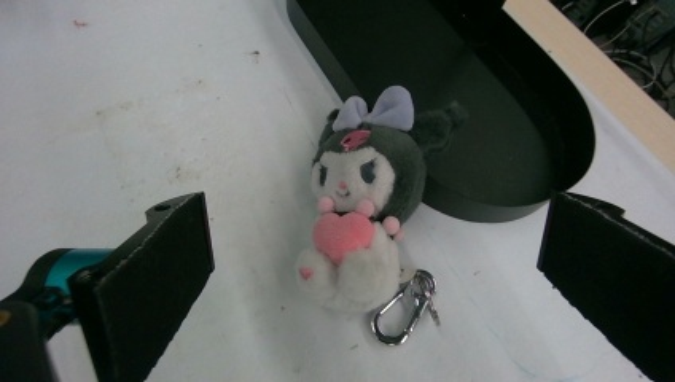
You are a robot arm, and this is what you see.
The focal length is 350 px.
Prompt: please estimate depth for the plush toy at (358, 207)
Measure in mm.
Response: 173

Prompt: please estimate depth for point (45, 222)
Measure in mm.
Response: 200

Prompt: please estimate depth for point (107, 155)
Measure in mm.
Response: 222

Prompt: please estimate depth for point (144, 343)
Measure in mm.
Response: 63

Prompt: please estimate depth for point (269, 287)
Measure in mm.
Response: 198

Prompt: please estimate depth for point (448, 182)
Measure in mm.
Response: 240

